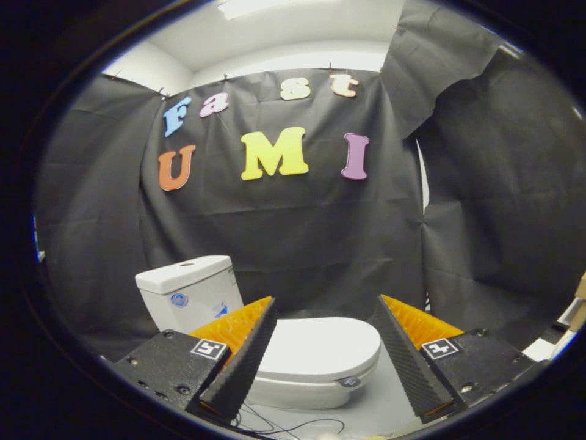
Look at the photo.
(1) The white tank located at (188, 293) — depth?
Solution: 442 mm
(2) Does point (419, 127) appear deeper in the image than point (267, 109)? True or false?
Solution: false
(3) Could you estimate how far point (347, 271) is from the camera?
Solution: 1149 mm
(4) Are the camera and point (315, 243) separated by more than 2500 mm? True or false?
Solution: false
(5) Looking at this photo, what's the depth of point (324, 80)?
Solution: 1077 mm
(6) Please tell me the depth of point (232, 175) as seen from the camera.
Solution: 1169 mm
(7) Measure point (386, 88) to point (315, 243), straight line.
Solution: 1336 mm
(8) Give me the range from the camera to point (386, 88).
Solution: 954 mm
